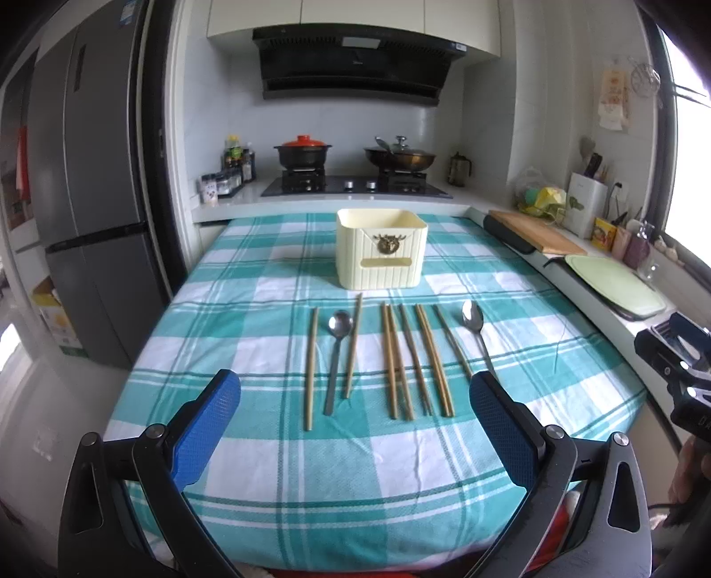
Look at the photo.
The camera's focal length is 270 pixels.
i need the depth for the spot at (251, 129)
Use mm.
About 1174 mm.
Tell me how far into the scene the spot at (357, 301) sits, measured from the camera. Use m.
About 0.492 m.
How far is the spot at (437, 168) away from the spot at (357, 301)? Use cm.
About 126.6 cm.
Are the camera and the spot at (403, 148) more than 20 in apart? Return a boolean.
True
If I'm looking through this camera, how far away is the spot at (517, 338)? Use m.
About 0.414 m.
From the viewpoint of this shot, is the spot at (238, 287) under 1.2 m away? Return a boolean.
True
